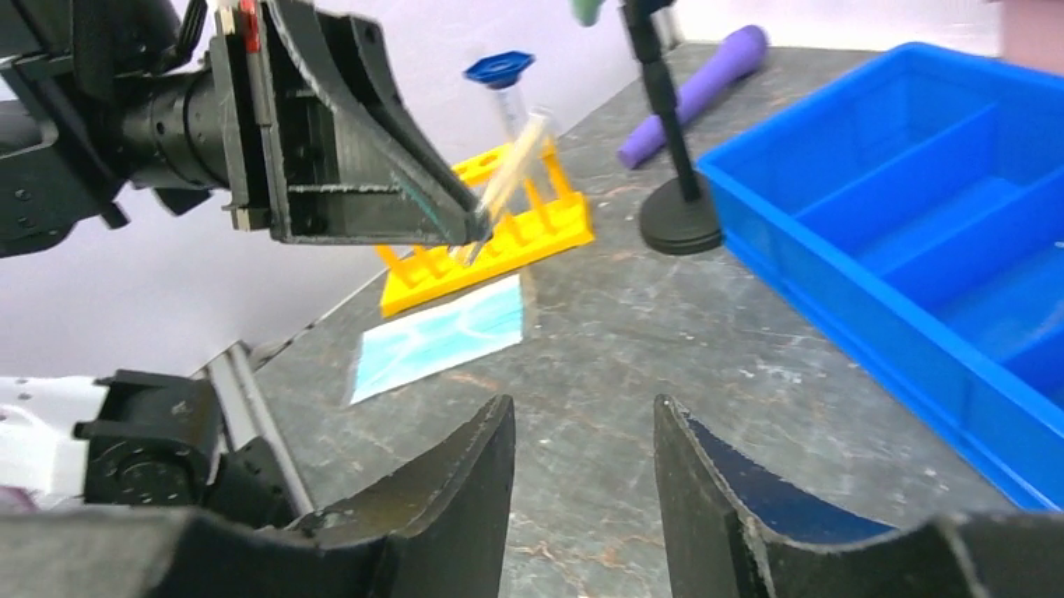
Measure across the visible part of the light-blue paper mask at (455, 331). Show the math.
True span ≈ 17.7 cm
Edge pixels: (356, 368), (523, 306)
Span in pixels = √((523 − 356)² + (368 − 306)²) = 178 px
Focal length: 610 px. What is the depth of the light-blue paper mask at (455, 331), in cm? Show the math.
Distance = focal length × true span / span in pixels = 610 × 17.7 / 178 = 60.7 cm
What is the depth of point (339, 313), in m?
0.677
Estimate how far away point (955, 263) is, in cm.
36.2
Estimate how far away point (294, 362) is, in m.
0.640
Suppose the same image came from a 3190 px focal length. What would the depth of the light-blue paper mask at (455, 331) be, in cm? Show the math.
Distance = focal length × true span / span in pixels = 3190 × 17.7 / 178 = 317.2 cm
